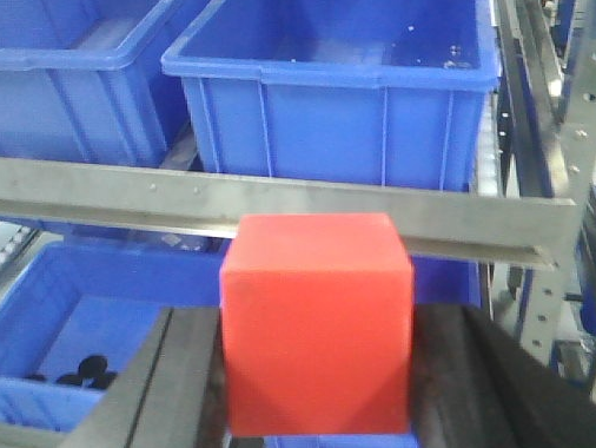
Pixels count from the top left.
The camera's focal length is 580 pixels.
viewer distance to the empty top bin at x=339, y=125: 26 inches
the point at x=197, y=143–the empty top bin at x=339, y=125 distance: 8 inches
measured distance the point at x=57, y=415 to the red block at x=316, y=277: 52 inches
range to the point at x=197, y=143: 29 inches
the red block at x=316, y=277 range from camera: 4 inches
the point at x=395, y=7 camera range: 48 inches
closest between the point at x=66, y=242 and the point at x=348, y=179: The point at x=348, y=179
lens-to-point at x=57, y=415 distance: 49 inches
